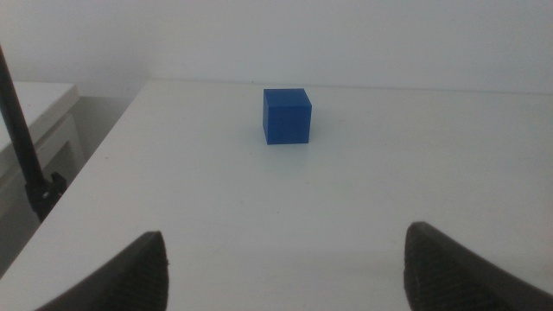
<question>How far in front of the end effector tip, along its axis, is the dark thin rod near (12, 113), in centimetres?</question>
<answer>30.6 cm</answer>
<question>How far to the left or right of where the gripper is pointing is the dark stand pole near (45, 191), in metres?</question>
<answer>left by 0.279 m</answer>
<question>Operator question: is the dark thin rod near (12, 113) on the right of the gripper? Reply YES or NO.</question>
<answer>NO</answer>
